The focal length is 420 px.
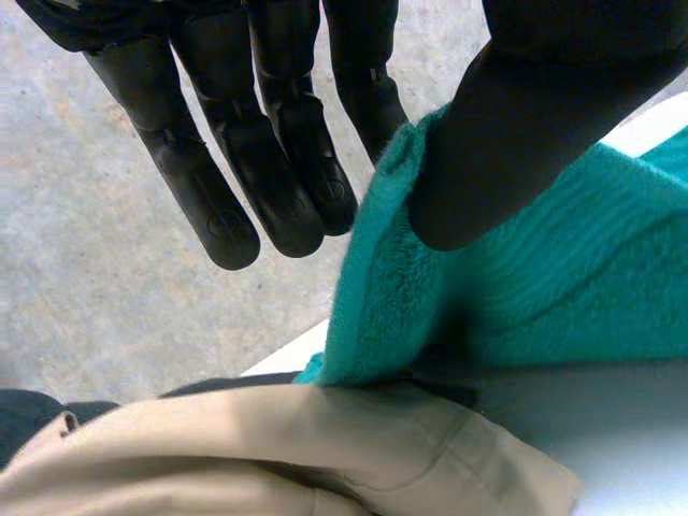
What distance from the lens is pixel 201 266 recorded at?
61.9 centimetres

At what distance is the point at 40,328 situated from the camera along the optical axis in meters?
0.569

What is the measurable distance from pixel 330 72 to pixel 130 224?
37.5 centimetres

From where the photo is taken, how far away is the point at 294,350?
2.002 feet

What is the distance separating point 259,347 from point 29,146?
0.415 metres

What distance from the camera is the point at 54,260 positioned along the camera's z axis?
57.0 cm

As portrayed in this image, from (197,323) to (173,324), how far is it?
33mm

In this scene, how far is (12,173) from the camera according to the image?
55.2cm

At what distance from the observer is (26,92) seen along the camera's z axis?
55.2 centimetres

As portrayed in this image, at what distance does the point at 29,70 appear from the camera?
0.551 m

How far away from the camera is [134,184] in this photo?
59.0 cm

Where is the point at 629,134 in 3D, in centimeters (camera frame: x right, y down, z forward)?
(48.7, -21.7, 71.6)

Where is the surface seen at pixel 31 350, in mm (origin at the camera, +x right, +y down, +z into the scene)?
(-426, 121, 568)

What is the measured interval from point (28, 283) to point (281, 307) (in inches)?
13.47

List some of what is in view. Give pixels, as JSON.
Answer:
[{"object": "tan cloth", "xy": [269, 450]}]
